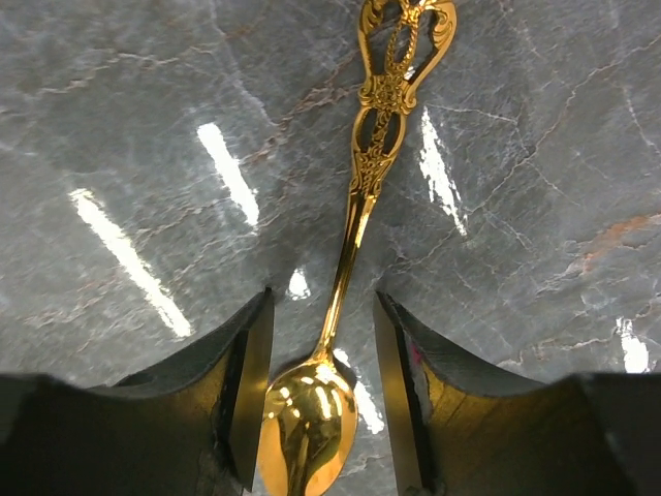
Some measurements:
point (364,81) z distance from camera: 0.11 metres
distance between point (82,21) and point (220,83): 0.04 metres
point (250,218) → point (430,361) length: 0.08 metres
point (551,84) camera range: 0.11 metres
